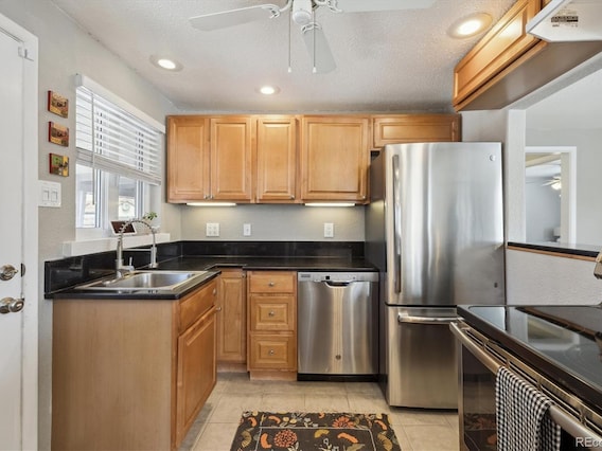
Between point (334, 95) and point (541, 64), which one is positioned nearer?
point (541, 64)

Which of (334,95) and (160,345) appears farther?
(334,95)

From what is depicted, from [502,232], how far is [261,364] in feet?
6.58

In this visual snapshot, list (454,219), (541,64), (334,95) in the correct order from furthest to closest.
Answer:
(334,95) → (454,219) → (541,64)

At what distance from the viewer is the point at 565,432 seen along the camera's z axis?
24.7 inches

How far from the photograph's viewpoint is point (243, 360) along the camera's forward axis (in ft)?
8.39

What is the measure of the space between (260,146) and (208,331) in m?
1.58

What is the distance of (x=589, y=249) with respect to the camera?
1.41 meters

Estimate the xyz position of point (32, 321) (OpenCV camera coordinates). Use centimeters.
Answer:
(-122, 43, 143)

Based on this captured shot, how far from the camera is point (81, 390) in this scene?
1.53 metres

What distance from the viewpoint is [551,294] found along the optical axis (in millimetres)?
1607

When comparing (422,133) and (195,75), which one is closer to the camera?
(195,75)

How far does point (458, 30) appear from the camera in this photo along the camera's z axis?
1.70 meters

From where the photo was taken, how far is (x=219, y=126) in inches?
109

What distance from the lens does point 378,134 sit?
271 centimetres

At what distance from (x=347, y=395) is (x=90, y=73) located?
2667 mm

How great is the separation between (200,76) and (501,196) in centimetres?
227

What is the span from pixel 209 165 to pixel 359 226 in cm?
152

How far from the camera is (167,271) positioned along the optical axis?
215 centimetres

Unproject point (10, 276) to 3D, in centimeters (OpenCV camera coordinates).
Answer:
(-121, 21, 132)

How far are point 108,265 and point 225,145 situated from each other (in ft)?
4.45

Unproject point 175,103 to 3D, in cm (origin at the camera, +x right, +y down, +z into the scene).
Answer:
(-116, -113, 289)

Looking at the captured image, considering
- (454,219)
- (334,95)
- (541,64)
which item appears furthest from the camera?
(334,95)
